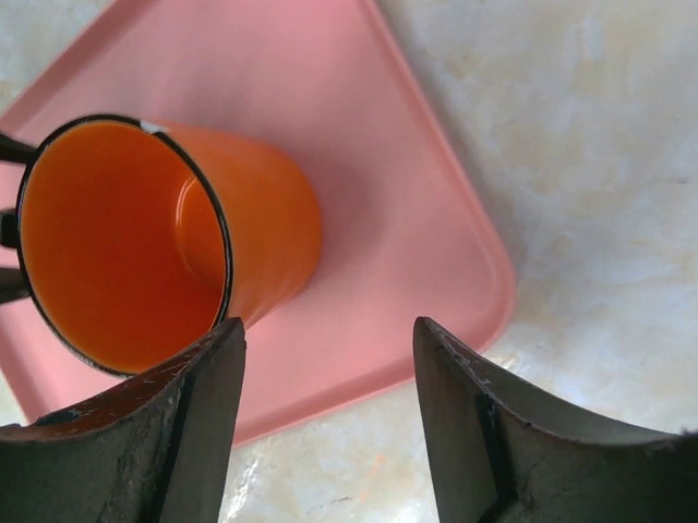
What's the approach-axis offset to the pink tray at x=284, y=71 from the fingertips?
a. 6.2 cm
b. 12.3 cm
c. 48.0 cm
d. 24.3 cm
b
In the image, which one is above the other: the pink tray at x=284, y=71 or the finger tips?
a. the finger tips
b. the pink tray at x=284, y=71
b
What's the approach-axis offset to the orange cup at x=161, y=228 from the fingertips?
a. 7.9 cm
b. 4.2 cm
a
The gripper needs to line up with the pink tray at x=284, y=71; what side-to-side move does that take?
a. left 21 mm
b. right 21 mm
a
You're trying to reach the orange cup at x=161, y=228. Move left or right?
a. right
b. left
b
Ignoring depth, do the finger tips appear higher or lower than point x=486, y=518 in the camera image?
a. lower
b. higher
b
